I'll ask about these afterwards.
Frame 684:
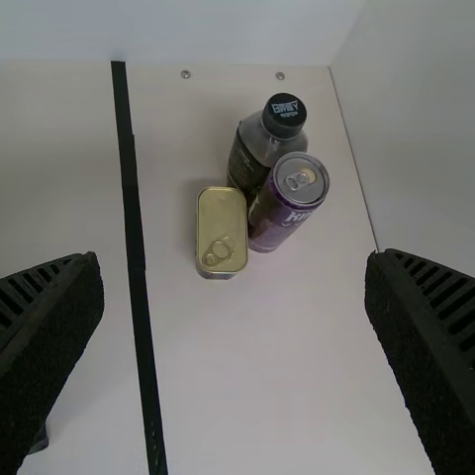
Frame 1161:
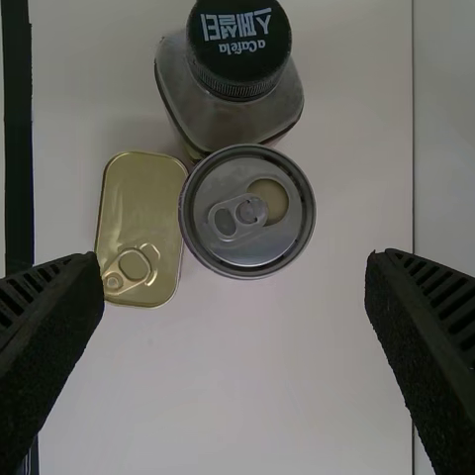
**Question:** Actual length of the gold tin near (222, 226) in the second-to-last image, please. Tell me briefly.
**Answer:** Estimated 103 mm.

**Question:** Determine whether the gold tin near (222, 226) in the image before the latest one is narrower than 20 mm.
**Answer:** no

